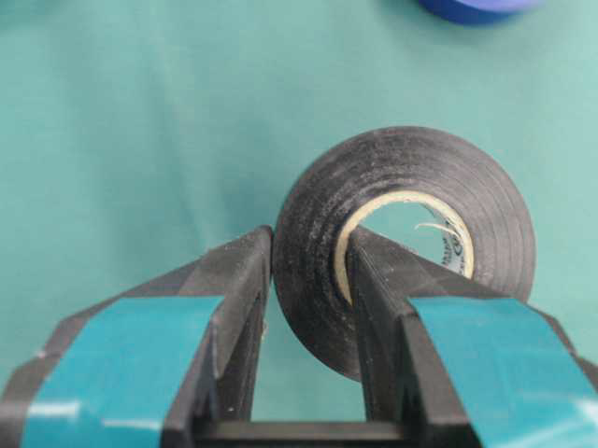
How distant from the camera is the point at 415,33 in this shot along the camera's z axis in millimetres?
240

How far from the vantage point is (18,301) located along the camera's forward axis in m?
0.22

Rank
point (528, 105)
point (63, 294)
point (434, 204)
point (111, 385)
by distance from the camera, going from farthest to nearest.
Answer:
point (528, 105)
point (63, 294)
point (434, 204)
point (111, 385)

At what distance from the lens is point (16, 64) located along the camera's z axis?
224 millimetres

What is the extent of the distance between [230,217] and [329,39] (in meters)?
0.08

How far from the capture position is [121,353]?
0.08 meters

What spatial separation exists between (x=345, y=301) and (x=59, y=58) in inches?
6.01

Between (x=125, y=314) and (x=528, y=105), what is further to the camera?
(x=528, y=105)

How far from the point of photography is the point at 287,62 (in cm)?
23.4

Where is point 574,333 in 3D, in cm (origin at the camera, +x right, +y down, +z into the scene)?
(11.4, 4.6, 23.7)

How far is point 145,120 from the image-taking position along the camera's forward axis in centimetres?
22.7

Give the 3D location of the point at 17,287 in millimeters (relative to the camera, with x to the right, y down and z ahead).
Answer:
(-100, 25, 219)

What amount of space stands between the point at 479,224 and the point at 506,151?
0.11m

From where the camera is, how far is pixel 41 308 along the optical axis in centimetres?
21.9

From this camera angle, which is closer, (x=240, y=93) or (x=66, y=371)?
(x=66, y=371)

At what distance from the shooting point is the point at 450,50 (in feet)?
0.79

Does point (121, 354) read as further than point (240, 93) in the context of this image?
No

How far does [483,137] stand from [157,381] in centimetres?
19.9

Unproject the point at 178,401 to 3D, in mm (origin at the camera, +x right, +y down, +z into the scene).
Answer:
(-13, 22, 71)

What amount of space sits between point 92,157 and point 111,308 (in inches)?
5.84

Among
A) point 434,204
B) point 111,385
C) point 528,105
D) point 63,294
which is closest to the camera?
point 111,385

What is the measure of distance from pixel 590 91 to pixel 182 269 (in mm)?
202

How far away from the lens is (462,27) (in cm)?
24.2
